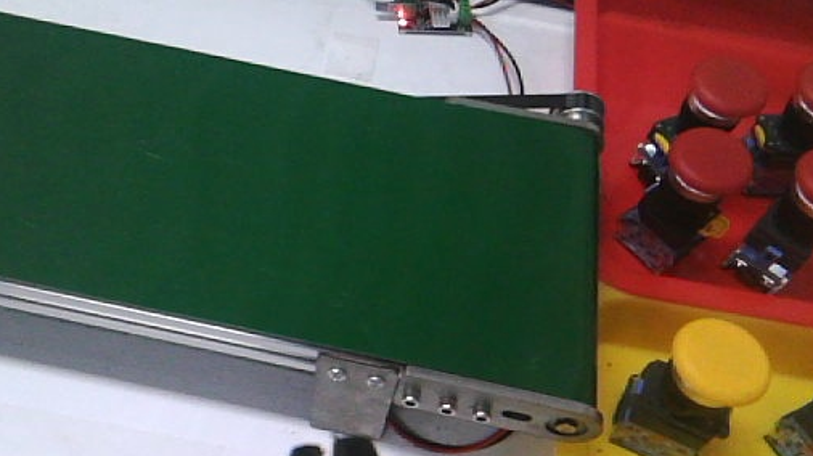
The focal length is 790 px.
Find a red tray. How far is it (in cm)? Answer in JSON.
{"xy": [653, 16], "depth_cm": 52.3}
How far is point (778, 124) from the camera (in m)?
0.43
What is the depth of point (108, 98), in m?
0.37
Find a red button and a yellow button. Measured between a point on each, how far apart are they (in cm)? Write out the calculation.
Red button: pixel (731, 89), depth ≈ 39.2 cm
Yellow button: pixel (720, 362), depth ≈ 31.0 cm
Offset in the image plane ≈ 13.5 cm
Depth offset = 39.2 - 31.0 = 8.2 cm
Total distance = sqrt(offset in the image plane^2 + depth offset^2) = sqrt(13.5^2 + 8.2^2) = 15.8 cm
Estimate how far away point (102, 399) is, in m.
0.37
